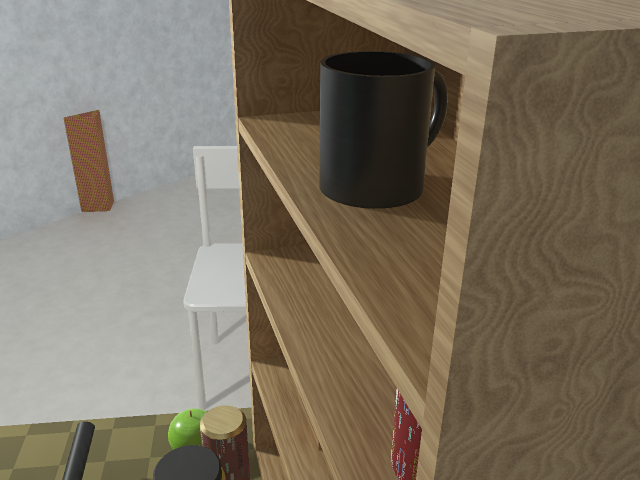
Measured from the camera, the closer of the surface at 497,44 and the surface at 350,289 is the surface at 497,44.
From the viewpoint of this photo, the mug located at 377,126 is 39.9 centimetres away.
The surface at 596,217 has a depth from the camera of 22.0 centimetres.
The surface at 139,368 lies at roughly 242.1 centimetres from the camera.
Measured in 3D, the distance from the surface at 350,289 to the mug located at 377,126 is 11.9 centimetres.
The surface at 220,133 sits 418.6 centimetres from the camera.
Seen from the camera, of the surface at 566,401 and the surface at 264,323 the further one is the surface at 264,323.
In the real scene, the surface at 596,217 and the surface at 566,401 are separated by 8.9 centimetres, point to point.
